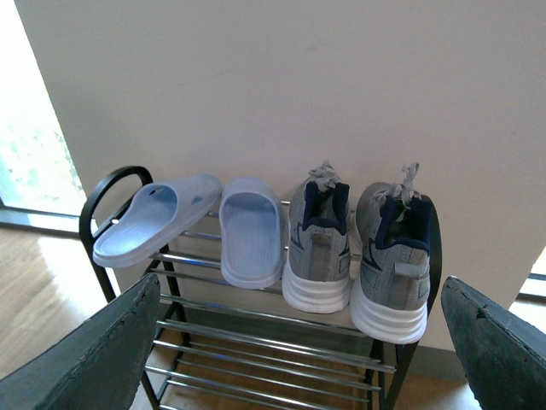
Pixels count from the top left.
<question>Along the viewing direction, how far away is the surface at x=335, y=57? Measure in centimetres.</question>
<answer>47.6 cm.</answer>
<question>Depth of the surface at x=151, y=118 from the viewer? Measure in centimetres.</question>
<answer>58.0 cm.</answer>
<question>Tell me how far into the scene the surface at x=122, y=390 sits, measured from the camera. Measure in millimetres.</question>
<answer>79 mm.</answer>
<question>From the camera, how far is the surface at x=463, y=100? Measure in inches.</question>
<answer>18.7 in.</answer>
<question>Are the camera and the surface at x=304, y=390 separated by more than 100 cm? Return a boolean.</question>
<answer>False</answer>
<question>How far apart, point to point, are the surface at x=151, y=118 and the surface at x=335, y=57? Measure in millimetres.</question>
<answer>320 mm.</answer>
